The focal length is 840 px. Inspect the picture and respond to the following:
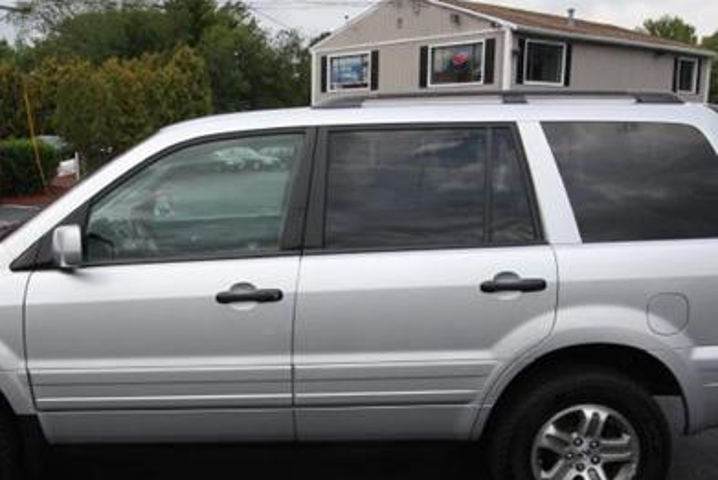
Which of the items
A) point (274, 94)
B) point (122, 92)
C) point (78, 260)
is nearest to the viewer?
point (78, 260)

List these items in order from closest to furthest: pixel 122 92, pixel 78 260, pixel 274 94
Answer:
pixel 78 260, pixel 122 92, pixel 274 94

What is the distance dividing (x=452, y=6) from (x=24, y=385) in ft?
94.4

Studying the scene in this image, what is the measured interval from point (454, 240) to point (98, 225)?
4.88 feet

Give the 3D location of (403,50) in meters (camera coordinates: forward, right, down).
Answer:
(32.89, 1.63, -7.16)

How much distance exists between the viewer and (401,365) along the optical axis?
3427 mm

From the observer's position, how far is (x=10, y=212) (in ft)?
62.0

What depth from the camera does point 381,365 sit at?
11.2 ft

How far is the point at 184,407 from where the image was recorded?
134 inches

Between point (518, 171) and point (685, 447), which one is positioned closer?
point (518, 171)

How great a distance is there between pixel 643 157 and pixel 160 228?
2067 millimetres

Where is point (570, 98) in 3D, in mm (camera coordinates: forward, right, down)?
(3897, 934, -624)

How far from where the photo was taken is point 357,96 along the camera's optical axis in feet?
12.5

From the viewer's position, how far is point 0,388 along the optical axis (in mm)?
3367

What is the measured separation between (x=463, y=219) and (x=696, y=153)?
104cm

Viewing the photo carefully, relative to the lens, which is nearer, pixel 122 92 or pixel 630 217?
pixel 630 217

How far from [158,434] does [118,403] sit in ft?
0.73

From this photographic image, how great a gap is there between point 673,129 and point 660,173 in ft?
0.71

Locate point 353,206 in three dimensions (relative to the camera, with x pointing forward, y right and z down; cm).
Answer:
(355, -3, -14)

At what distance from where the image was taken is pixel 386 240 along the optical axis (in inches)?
138

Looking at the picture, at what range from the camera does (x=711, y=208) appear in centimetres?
365

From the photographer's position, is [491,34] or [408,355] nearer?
[408,355]

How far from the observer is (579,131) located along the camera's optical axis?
12.1 feet
